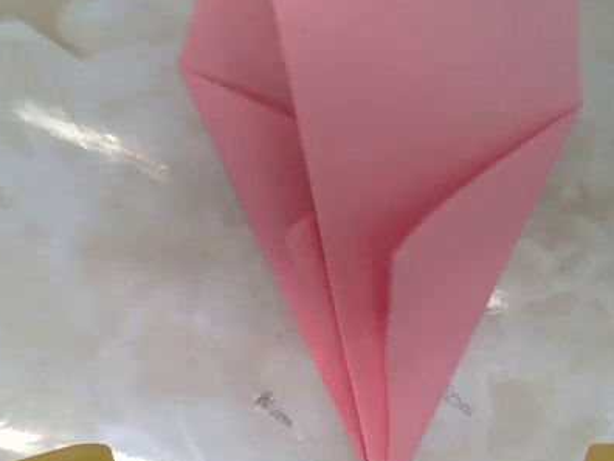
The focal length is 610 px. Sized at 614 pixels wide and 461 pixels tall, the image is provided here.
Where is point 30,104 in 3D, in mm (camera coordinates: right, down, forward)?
(-67, -31, 153)

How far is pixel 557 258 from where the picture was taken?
0.180m

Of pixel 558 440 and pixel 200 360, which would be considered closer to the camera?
pixel 200 360

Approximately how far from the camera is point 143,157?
6.24 inches

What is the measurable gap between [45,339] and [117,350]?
0.70 inches

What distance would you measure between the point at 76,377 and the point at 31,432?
0.018 m

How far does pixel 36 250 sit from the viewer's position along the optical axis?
6.19 inches

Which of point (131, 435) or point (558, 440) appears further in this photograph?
point (558, 440)

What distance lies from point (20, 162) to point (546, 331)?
15.4cm

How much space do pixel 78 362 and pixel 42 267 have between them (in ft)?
0.086

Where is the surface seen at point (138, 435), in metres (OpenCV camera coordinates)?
(-0.045, 0.055, 0.167)

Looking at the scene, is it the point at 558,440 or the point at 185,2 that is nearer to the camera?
the point at 185,2

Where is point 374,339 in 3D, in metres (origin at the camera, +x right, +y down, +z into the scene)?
(0.018, 0.028, 0.158)

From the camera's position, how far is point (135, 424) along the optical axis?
0.166 m

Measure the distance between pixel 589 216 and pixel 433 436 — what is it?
8.2 cm

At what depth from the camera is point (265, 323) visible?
6.62 inches

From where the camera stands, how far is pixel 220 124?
159 mm

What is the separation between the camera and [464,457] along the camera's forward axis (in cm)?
18.2

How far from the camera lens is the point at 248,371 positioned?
169mm

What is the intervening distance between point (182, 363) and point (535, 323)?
10.4 centimetres

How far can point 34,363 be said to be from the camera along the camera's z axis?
0.160 metres
